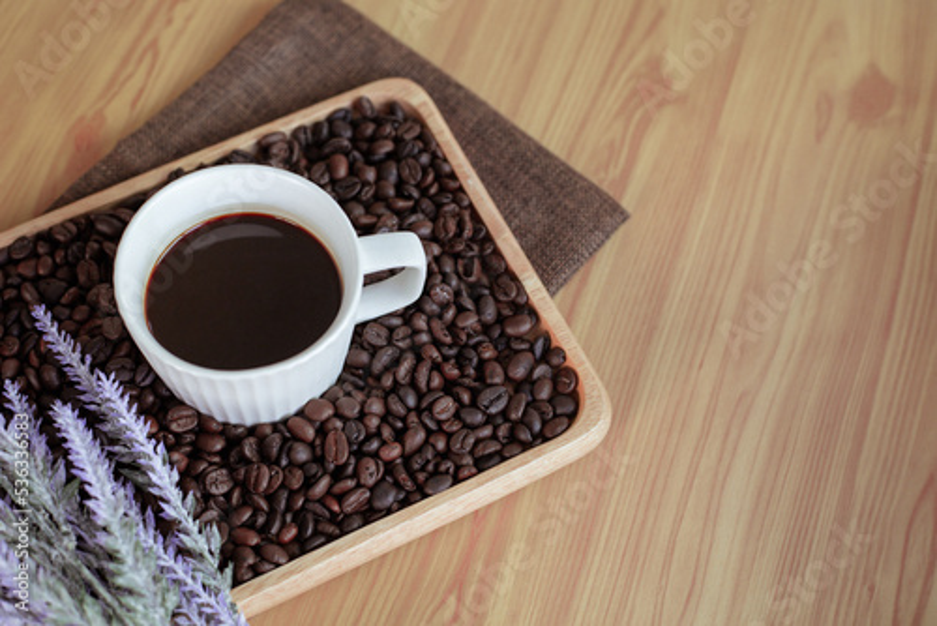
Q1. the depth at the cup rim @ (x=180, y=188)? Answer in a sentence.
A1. The camera is 489mm from the cup rim @ (x=180, y=188).

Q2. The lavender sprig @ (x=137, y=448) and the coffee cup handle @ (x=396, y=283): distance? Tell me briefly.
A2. 116mm

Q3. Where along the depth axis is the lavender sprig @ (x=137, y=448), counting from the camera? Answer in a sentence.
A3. The lavender sprig @ (x=137, y=448) sits about 445mm away.

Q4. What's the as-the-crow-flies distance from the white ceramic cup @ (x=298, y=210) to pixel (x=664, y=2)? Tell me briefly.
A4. About 240mm apart.

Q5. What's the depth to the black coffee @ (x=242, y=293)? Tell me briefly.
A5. 496mm, roughly.

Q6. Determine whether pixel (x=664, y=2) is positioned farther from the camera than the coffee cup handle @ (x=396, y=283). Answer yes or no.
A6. Yes

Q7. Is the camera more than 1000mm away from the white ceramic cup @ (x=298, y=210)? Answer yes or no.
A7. No

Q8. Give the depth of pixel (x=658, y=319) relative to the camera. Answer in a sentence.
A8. That's 570mm.

